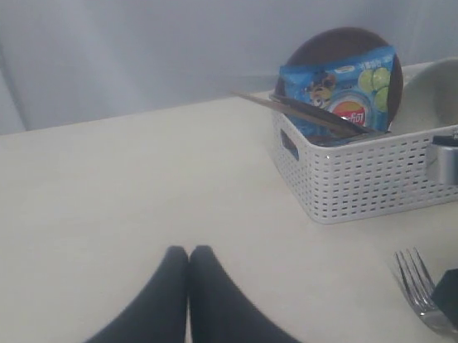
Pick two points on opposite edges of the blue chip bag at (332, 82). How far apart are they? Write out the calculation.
Real span: about 10.7 cm
Edges: (281, 78), (388, 88)
Span in pixels = sqrt((388 - 281)^2 + (88 - 78)^2) = 107 px
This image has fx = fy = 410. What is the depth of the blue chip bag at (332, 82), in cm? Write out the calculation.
Depth = focal length * real span / span in pixels = 410 * 10.7 / 107 = 41.0 cm
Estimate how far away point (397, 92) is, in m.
0.420
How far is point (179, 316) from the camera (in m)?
0.079
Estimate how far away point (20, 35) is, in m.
0.716
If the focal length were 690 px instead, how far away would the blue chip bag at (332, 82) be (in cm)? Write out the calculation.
Depth = focal length * real span / span in pixels = 690 * 10.7 / 107 = 69.0 cm
